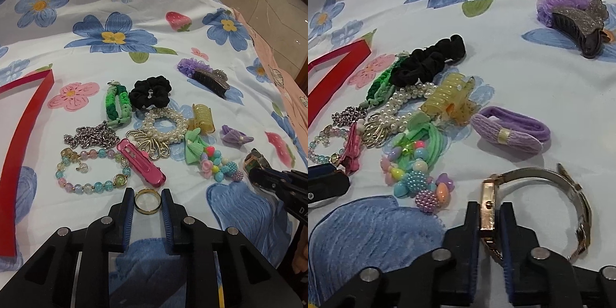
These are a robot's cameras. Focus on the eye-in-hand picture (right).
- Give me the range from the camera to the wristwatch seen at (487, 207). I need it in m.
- approx. 0.115 meters
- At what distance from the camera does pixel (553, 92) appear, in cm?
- approx. 17.4 centimeters
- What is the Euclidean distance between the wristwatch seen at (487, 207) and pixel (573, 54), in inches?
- approx. 6.7 inches
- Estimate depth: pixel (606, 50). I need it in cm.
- approx. 18.4 centimeters
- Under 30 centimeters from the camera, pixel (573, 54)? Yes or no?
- yes
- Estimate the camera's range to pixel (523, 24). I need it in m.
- approx. 0.259 meters
